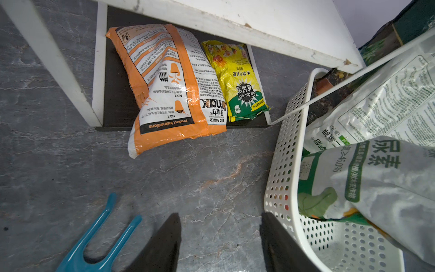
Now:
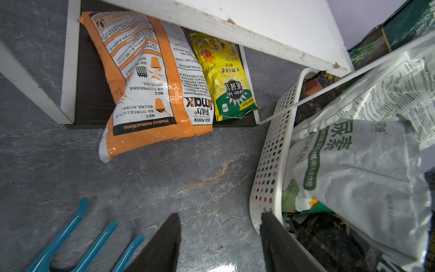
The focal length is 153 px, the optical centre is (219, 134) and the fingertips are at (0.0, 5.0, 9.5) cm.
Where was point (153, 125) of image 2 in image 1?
[173, 125]
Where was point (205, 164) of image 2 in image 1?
[220, 163]
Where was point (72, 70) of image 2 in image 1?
[100, 79]
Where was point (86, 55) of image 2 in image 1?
[112, 65]
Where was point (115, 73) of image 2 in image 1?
[138, 80]
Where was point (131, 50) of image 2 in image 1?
[153, 58]
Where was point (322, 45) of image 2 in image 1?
[332, 43]
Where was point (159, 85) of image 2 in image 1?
[178, 88]
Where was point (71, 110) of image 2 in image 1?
[100, 114]
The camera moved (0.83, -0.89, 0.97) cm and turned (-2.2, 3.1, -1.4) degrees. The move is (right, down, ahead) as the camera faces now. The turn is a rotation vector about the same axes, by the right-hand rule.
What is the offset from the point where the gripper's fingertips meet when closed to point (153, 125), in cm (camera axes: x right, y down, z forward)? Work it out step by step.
Same point in image 1: (173, 125)
Lens distortion: small
Without the rotation = (173, 125) rotated by (2.2, -3.1, 1.4) degrees = (164, 118)
Disparity in x = 164 - 153 = 11 px
Pixels from centre = 164 - 219 = -55 px
Depth = (focal length * move right - pixels from centre * move ahead) / disparity = (153 * 0.83 - (-55) * 0.97) / 11 = (126.99 - (-53.35)) / 11 = 180.34 / 11 = 16.4 cm
Right of the camera = (x - centre x) * depth / focal length = (153 - 219) * 16.4 / 153 = -7.1 cm
Down from the camera = (y - centre y) * depth / focal length = (125 - 134) * 16.4 / 153 = -1.0 cm
From the fingertips = (right, down, depth) - fingertips = (-7.1, -1.0, 16.4) - (0.0, 5.0, 9.5) = (-7.1, -6.0, 6.9) cm
Is that point where the fingertips would close? no
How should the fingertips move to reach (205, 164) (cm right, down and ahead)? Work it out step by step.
Same point in image 1: (220, 163)
Lens distortion: small
Without the rotation = (220, 163) rotated by (2.2, -3.1, 1.4) degrees = (211, 157)
Disparity in y = 157 - 164 = -7 px, too small to triangulate
Depth: about 24.6 cm
Right of the camera: about -2.1 cm
Down from the camera: about 4.5 cm
From the fingertips = (right, down, depth) - fingertips = (-2.1, 4.5, 24.6) - (0.0, 5.0, 9.5) = (-2.1, -0.5, 15.1) cm
Is that point where the fingertips would close? no
